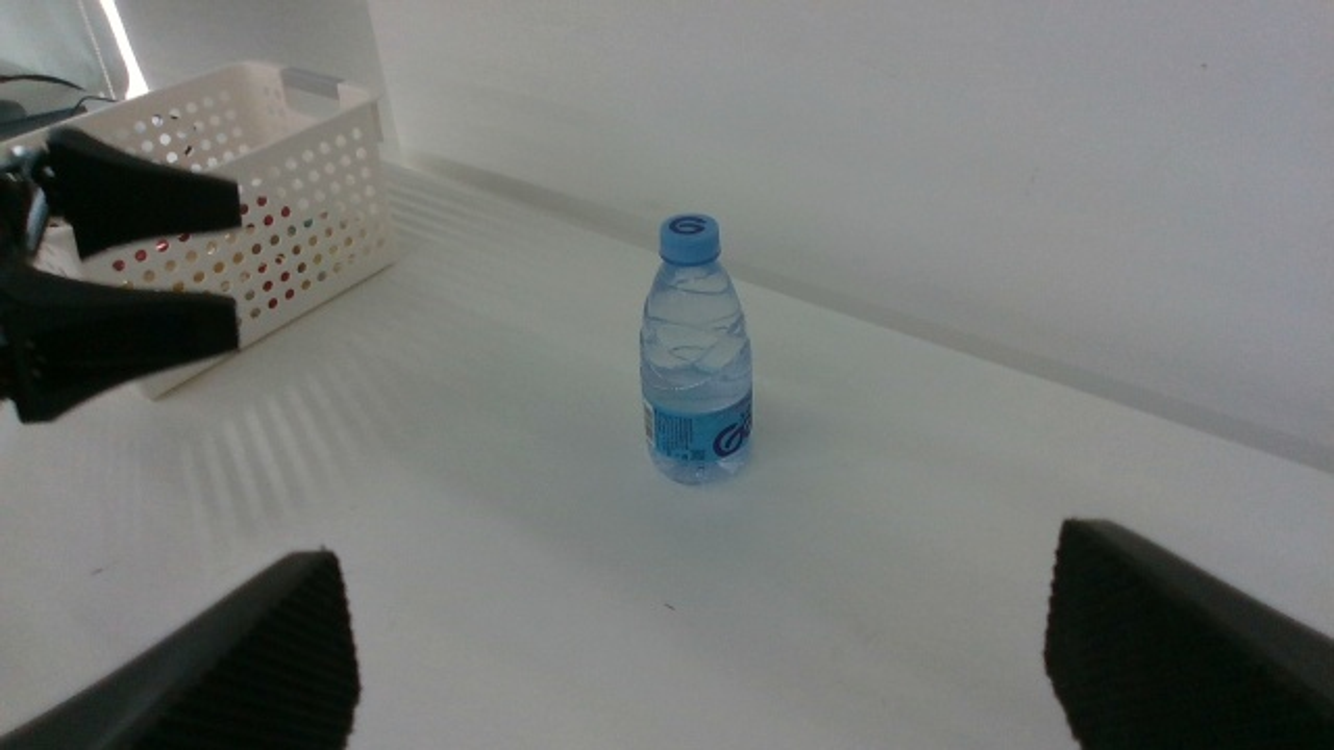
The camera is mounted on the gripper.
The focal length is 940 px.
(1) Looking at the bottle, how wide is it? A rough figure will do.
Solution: The span of the bottle from edge to edge is 6 centimeters.
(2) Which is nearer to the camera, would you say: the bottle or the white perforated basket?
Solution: Of the bottle and the white perforated basket, the camera is closer to the bottle.
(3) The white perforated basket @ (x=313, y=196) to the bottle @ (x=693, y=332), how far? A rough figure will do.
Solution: The 3D distance between the white perforated basket @ (x=313, y=196) and the bottle @ (x=693, y=332) comes to 37 centimeters.
